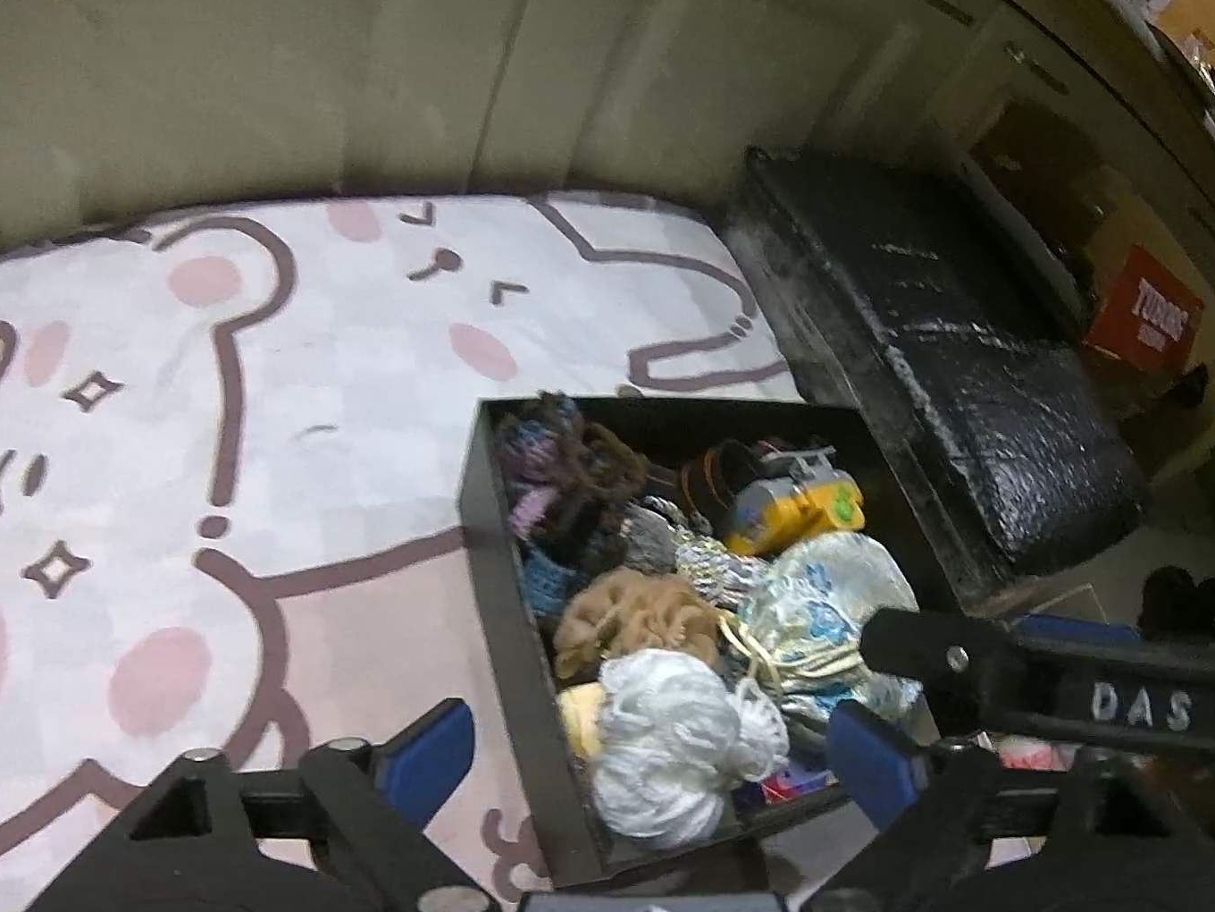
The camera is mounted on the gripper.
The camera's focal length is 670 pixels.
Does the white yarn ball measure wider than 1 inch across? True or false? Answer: True.
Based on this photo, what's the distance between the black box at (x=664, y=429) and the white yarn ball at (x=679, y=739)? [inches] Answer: 5.8
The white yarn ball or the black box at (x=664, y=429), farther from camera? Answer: black box
